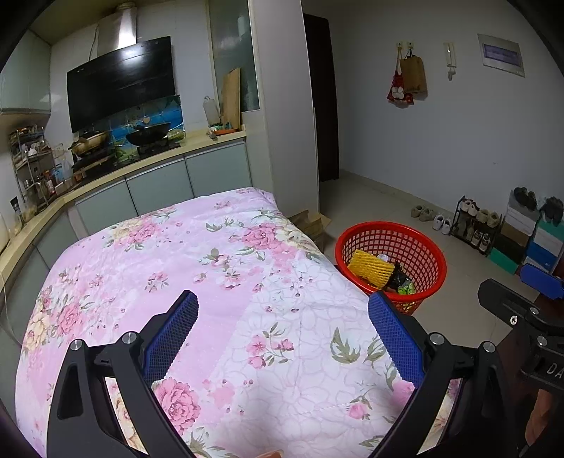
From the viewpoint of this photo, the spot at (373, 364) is 0.17 metres away.
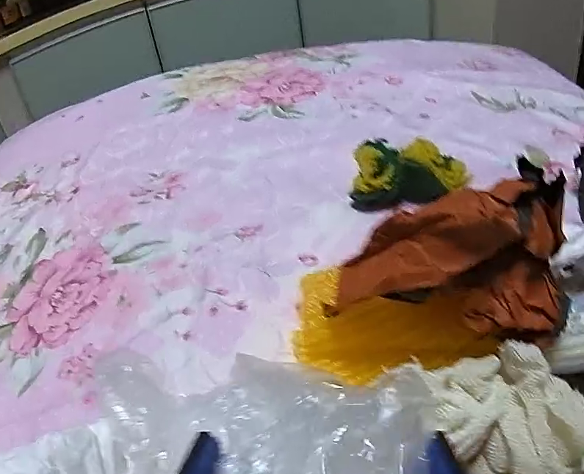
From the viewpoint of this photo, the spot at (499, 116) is 0.33 metres away.
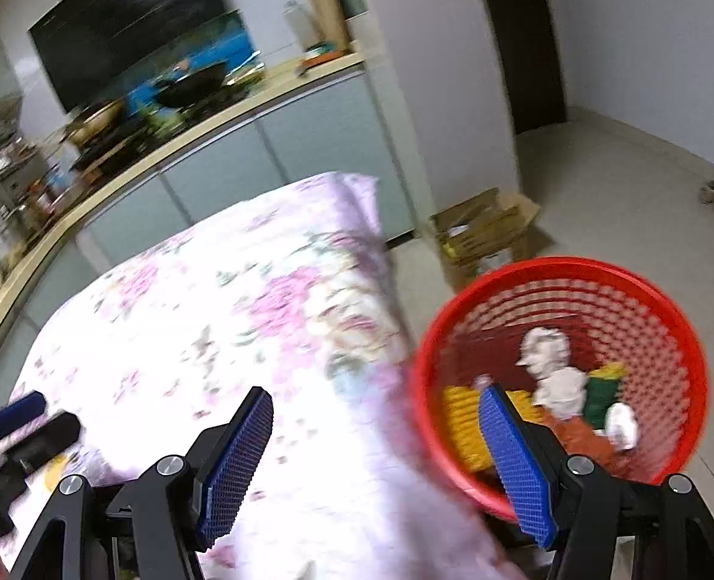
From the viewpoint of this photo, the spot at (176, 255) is 0.49 metres away.
